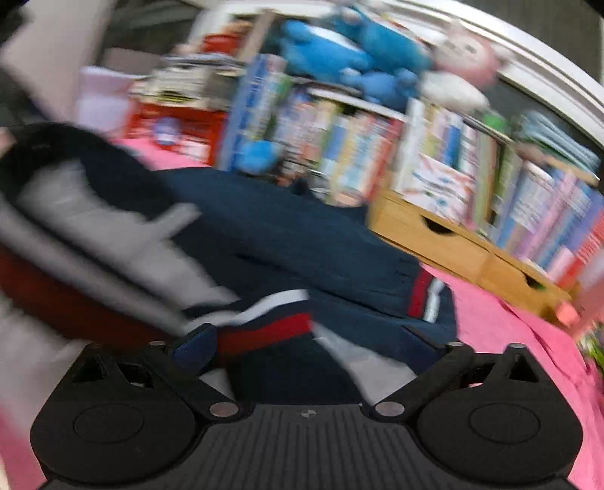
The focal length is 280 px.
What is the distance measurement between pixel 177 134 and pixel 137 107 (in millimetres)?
202

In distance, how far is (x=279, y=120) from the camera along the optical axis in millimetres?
538

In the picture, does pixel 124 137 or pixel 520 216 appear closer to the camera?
pixel 520 216

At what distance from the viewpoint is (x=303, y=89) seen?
505mm

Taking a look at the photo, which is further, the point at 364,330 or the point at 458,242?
the point at 458,242

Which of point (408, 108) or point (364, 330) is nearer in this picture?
point (364, 330)

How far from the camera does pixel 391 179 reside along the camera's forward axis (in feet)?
1.612

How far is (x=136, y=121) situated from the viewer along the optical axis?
24.57 inches

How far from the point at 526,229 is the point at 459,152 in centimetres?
20.0

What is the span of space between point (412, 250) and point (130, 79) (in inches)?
33.34

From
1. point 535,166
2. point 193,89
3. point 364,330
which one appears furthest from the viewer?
point 193,89

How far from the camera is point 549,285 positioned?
40.3cm

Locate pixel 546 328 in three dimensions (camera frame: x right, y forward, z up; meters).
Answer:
(0.398, 0.338, -0.112)

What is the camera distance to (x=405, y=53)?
414mm

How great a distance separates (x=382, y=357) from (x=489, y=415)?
15.6 centimetres

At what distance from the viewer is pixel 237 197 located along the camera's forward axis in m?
0.349

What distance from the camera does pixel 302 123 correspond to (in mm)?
534

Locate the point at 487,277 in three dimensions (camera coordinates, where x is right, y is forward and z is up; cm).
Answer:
(33.2, 44.8, -2.9)

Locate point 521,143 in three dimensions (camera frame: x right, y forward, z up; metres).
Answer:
(0.422, 0.405, 0.232)

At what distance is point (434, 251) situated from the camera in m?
0.475

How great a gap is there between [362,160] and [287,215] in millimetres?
260

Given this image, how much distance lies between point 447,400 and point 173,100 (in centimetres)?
65.0

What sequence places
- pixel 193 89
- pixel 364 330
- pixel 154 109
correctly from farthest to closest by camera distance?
pixel 154 109
pixel 193 89
pixel 364 330
